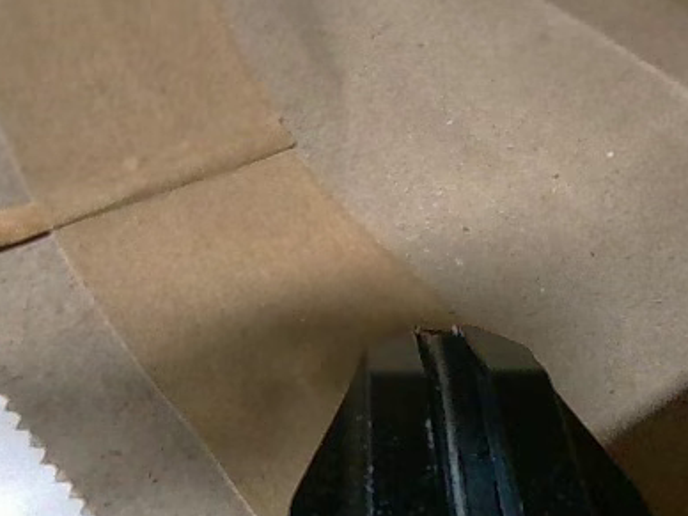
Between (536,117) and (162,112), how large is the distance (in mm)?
67

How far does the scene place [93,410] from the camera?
8.8 centimetres

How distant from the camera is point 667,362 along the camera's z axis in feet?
0.36

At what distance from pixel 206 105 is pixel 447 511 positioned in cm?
8.1

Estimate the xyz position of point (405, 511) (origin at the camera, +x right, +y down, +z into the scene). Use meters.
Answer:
(0.005, 0.022, 0.060)

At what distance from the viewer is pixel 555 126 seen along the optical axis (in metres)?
0.13

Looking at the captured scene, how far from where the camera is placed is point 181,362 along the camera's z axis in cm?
9.3

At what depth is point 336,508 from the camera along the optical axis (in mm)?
63

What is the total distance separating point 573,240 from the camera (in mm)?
118

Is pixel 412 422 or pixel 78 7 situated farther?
pixel 78 7

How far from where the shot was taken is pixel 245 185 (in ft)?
0.37

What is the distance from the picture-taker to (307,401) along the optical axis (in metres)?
0.09

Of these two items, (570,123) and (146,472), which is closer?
(146,472)

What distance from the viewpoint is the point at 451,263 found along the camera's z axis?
116mm

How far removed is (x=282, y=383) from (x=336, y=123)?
0.05m

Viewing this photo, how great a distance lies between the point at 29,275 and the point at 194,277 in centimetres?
2.2

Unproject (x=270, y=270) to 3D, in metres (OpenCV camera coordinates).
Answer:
(-0.011, 0.002, 0.105)

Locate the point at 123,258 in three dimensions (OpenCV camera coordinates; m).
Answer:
(-0.031, 0.000, 0.099)

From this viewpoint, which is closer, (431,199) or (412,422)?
(412,422)

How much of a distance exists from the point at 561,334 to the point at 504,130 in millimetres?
42
